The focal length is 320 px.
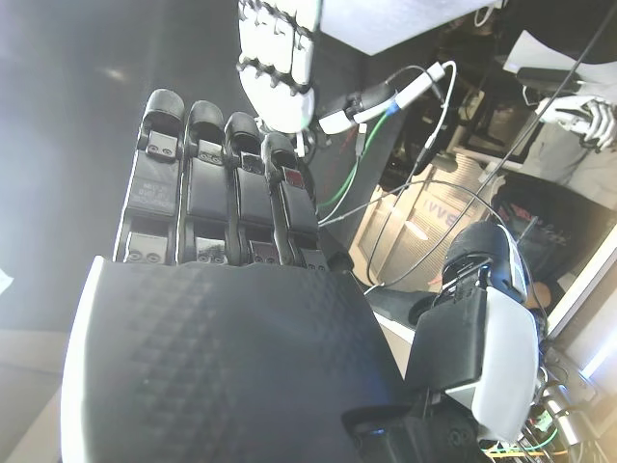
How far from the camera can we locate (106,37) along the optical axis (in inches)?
25.30

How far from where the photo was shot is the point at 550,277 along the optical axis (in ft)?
4.501

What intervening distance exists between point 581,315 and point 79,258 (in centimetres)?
108.2

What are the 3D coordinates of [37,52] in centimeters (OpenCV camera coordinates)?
(-54.9, -39.4, 59.8)

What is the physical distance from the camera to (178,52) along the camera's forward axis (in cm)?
71.8

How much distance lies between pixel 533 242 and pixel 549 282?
203mm

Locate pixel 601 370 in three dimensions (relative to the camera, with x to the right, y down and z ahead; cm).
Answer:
(36.9, 15.2, 40.5)

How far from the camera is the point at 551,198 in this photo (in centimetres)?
129.6

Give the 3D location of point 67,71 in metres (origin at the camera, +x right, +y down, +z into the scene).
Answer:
(-0.516, -0.376, 0.638)

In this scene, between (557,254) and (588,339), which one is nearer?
(588,339)

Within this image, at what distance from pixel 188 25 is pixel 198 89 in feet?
0.432

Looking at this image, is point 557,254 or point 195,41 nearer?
point 195,41

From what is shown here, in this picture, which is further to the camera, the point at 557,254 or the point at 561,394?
the point at 557,254

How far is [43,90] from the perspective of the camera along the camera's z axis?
631mm

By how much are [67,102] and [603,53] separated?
1.131m

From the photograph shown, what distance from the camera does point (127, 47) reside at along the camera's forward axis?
0.669 metres

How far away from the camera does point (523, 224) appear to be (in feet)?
4.393

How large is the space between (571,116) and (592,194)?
0.502m

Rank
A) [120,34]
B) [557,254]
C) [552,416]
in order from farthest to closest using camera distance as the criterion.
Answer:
[557,254] > [120,34] > [552,416]

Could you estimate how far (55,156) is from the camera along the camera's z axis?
696mm

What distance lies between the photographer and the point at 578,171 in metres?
1.234

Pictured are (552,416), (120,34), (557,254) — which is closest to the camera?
(552,416)

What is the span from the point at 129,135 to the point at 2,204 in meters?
0.308
